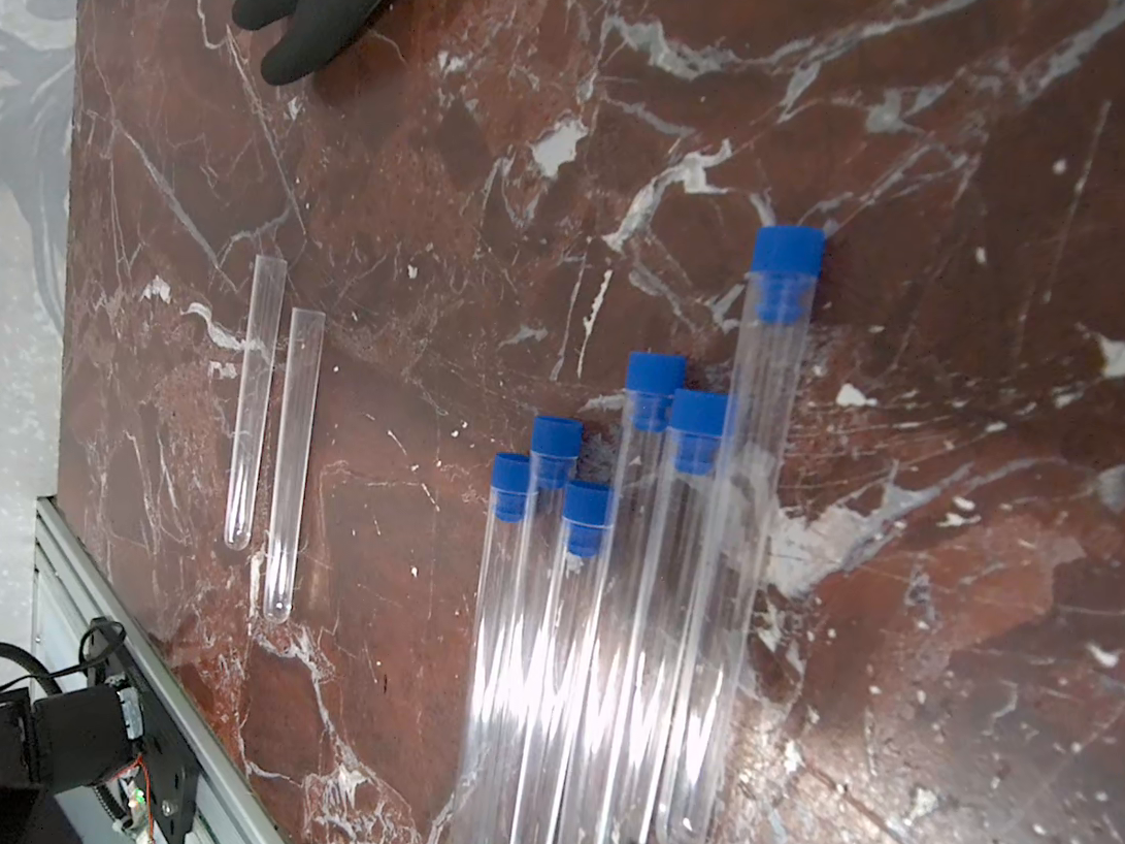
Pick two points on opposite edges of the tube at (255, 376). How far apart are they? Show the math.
Physical span: about 15.4 cm
Edges: (232, 547), (272, 256)
Apparent span = sqrt((272 - 232)^2 + (547 - 256)^2) = 294 px
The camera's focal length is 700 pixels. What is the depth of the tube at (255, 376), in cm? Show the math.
Depth = focal length * physical span / apparent span = 700 * 15.4 / 294 = 36.7 cm
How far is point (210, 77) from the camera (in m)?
0.399
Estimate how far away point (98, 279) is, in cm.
55.6
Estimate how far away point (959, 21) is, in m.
0.149
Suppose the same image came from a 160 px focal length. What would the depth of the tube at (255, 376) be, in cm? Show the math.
Depth = focal length * physical span / apparent span = 160 * 15.4 / 294 = 8.4 cm
